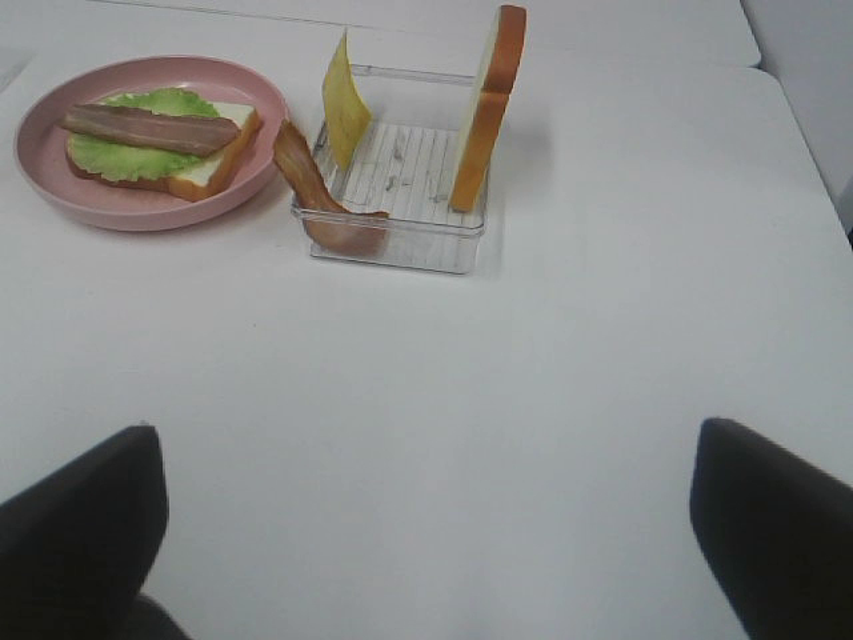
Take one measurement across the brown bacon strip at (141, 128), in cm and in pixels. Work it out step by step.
Actual size ≈ 13.0 cm
Edges: (62, 120), (234, 139)
Apparent size = √((234 - 62)² + (139 - 120)²) = 173 px
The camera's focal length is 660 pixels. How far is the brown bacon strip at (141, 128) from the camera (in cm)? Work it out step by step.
Depth = focal length × actual size / apparent size = 660 × 13.0 / 173 = 49.6 cm
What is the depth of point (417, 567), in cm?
34.5
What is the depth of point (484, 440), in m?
0.393
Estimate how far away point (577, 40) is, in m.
0.702
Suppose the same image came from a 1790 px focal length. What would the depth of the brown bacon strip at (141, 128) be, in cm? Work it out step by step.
Depth = focal length × actual size / apparent size = 1790 × 13.0 / 173 = 134.5 cm
